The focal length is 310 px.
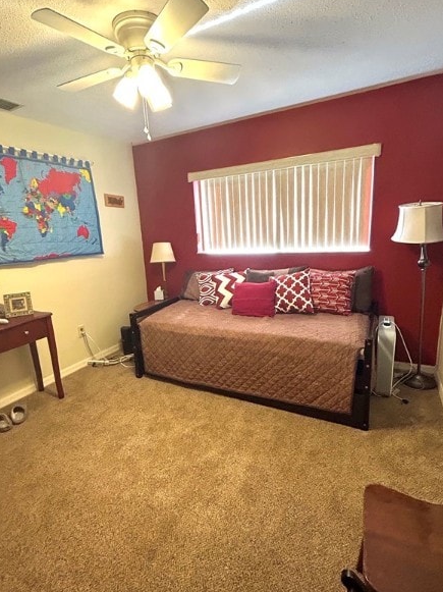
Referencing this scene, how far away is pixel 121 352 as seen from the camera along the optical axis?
3665 mm

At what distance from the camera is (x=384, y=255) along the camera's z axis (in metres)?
2.94

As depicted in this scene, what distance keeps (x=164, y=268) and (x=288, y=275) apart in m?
1.62

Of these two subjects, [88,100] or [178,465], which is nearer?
[178,465]

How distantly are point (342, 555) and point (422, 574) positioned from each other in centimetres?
61

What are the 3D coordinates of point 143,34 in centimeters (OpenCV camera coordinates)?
(-40, -131, 156)

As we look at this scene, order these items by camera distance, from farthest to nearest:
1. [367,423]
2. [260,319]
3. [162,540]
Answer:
[260,319]
[367,423]
[162,540]

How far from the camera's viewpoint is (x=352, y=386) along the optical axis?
7.04 feet

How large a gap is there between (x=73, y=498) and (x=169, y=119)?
3176 millimetres

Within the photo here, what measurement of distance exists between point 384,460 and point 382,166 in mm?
2332

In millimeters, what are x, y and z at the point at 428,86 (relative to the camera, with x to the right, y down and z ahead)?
(1607, -1640, 2552)

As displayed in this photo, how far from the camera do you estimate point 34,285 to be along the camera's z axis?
2813 mm

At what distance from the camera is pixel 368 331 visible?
240 centimetres

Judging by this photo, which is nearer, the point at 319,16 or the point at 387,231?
the point at 319,16

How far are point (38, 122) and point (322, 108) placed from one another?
102 inches

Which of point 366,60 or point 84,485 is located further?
point 366,60

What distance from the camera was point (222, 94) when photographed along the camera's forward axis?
255 centimetres

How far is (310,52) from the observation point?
2022mm

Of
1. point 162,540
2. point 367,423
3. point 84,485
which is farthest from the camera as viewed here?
point 367,423

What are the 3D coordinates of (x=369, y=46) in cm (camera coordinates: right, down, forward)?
(91, -155, 201)

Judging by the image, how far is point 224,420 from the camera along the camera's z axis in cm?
233

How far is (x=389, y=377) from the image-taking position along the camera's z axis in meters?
2.51

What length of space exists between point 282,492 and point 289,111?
3133mm
